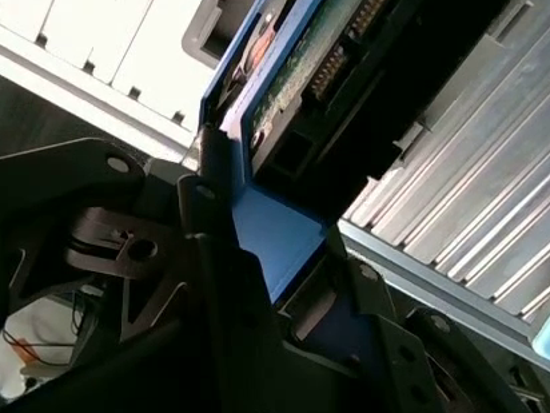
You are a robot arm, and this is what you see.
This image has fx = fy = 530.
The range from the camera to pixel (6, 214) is 8.1 cm.
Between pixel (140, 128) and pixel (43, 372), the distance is 129.0 cm.
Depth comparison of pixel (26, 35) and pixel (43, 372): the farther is pixel (43, 372).
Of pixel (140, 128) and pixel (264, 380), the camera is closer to pixel (264, 380).
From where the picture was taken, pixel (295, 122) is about 12.1 cm away.
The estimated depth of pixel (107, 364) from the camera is 6.9 cm.
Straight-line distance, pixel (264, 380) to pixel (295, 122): 6.3 cm.
